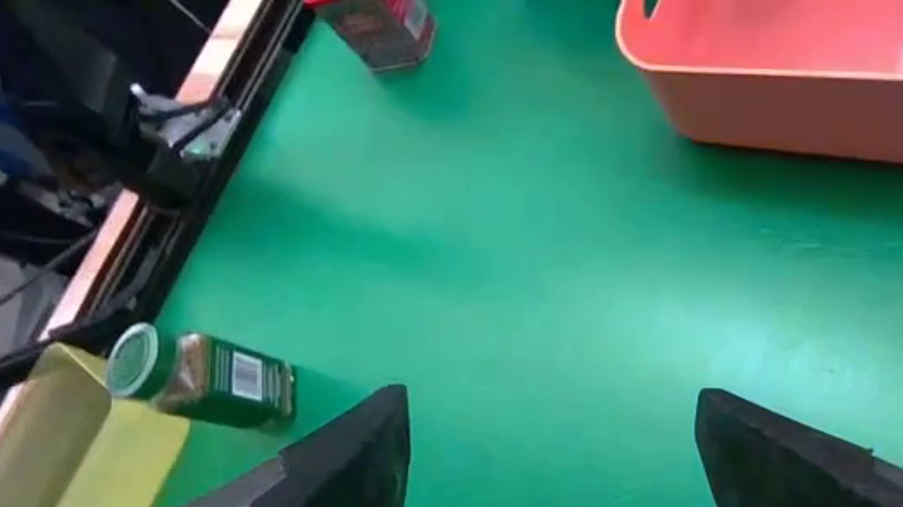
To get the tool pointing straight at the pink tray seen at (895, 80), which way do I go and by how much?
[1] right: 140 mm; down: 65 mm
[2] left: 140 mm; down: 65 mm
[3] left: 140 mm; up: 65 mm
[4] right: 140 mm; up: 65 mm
4
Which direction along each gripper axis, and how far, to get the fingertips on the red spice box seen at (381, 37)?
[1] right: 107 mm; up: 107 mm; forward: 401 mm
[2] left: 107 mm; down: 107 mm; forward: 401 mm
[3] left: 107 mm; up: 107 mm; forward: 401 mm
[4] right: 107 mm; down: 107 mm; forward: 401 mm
3
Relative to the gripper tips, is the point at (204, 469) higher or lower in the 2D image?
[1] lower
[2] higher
1
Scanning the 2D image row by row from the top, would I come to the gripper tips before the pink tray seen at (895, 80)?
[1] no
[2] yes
1
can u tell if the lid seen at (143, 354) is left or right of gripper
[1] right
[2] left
2
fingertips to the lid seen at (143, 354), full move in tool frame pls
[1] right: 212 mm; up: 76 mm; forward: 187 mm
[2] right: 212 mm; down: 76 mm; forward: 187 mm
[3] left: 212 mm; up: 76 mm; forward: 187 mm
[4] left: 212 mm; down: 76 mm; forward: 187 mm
4
